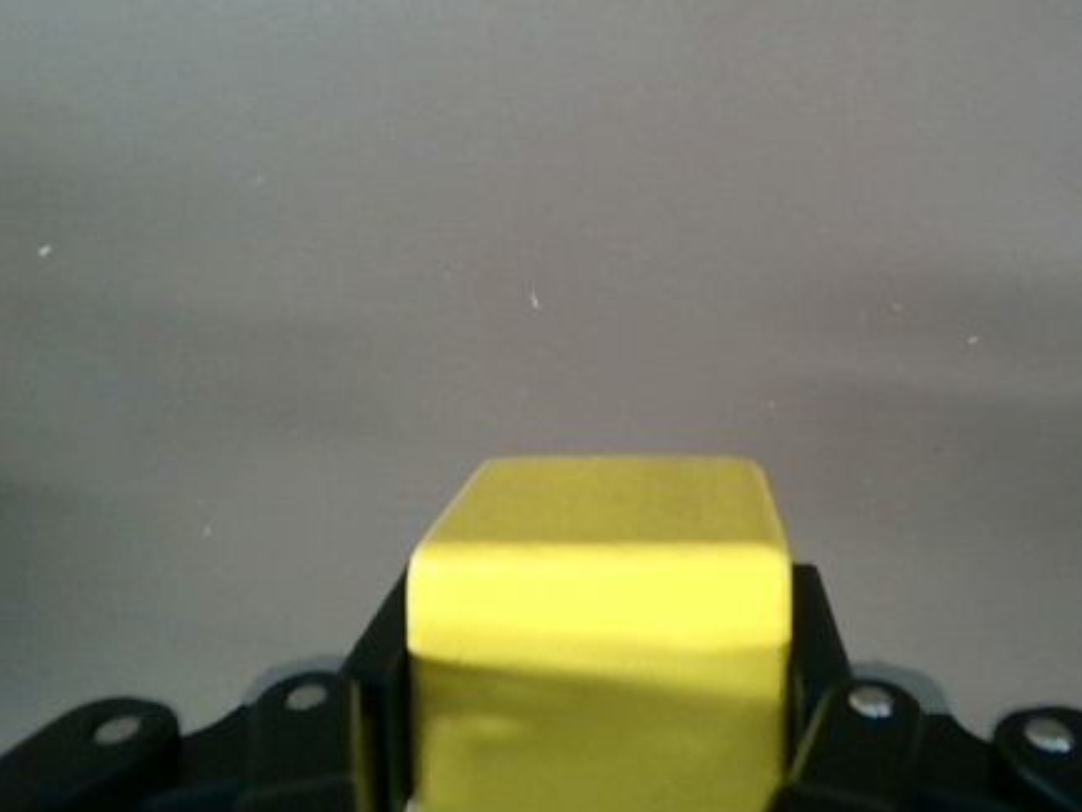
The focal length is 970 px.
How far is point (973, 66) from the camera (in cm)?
39.2
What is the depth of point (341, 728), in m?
0.111
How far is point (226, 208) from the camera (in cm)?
41.8
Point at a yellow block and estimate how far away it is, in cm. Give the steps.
Pixel: (603, 615)
Opposite edges: (413, 658), (785, 658)
Size in the image = 785 - 413 = 372 px
Real size: about 4.9 cm
Depth = focal length * real size / size in the image = 970 * 4.9 / 372 = 12.8 cm
